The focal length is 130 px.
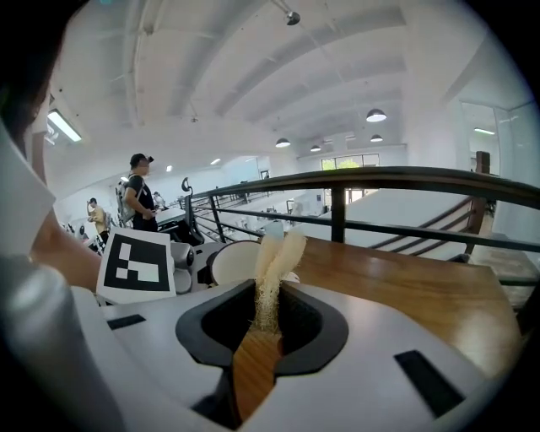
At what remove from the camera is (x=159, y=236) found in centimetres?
10.8

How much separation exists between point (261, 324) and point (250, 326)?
0.033 feet

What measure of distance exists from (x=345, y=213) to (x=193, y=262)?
1.799 ft

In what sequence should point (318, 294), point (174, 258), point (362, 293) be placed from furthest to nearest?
point (362, 293) → point (174, 258) → point (318, 294)

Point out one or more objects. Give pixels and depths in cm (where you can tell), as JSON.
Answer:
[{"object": "person", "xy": [139, 197]}, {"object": "pale yellow loofah scrubber", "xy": [272, 271], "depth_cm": 9.6}]

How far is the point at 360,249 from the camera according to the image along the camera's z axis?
0.396 m

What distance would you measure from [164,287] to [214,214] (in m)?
1.587

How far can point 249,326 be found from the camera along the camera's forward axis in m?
0.084

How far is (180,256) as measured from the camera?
0.369ft

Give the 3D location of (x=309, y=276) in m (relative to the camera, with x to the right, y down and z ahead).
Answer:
(0.123, 0.176, 0.349)

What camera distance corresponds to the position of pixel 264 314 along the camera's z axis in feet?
0.283

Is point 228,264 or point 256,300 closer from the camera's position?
point 256,300

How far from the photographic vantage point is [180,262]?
0.110 m

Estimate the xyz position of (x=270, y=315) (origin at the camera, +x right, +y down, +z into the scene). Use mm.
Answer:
(2, 78, 86)

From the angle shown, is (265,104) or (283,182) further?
(265,104)

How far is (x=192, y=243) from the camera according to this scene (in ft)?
4.703

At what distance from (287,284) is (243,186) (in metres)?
0.861

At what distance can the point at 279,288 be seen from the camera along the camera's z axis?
8.9 centimetres
